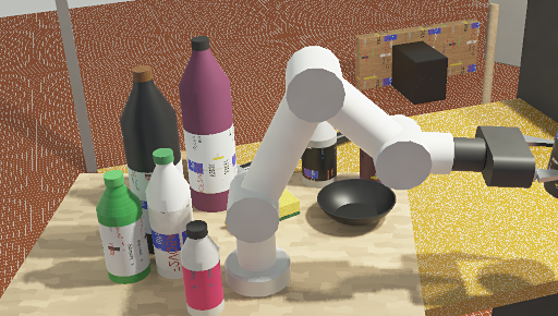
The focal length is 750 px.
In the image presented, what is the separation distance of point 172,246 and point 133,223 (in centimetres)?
7.0

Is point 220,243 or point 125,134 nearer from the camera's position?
point 125,134

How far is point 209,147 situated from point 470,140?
1.473ft

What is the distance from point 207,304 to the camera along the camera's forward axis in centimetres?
107.5

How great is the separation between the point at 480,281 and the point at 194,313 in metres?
0.431

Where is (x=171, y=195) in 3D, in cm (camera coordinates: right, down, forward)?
(-16.0, 5.6, 110.7)

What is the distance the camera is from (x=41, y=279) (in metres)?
1.186

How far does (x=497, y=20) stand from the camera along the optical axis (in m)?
2.297

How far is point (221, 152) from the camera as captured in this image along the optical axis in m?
1.296

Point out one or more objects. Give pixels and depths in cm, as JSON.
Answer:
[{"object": "bottle", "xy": [207, 129], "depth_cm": 126.8}, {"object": "bowl", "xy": [356, 201], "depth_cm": 134.8}]

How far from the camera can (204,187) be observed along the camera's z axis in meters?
1.324

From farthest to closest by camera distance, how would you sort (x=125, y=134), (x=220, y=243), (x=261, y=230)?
(x=220, y=243)
(x=125, y=134)
(x=261, y=230)

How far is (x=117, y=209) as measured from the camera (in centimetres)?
111.0

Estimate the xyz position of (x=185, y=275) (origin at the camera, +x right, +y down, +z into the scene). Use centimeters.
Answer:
(-13.3, 16.7, 106.0)

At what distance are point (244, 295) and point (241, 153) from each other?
1.562ft

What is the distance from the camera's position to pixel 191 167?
132.0 cm

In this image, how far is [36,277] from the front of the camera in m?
1.191
